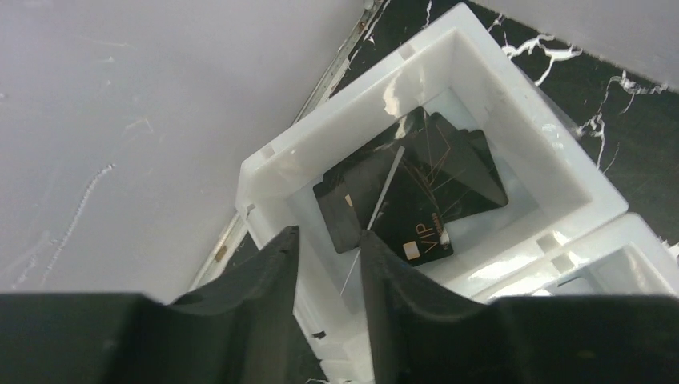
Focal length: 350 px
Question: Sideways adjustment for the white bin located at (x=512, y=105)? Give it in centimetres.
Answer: Right 9.1 cm

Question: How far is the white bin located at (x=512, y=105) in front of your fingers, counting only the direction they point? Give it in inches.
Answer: 2.4 in

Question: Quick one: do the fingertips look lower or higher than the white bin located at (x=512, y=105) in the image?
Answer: Lower

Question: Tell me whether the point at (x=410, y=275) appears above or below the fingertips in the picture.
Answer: Below

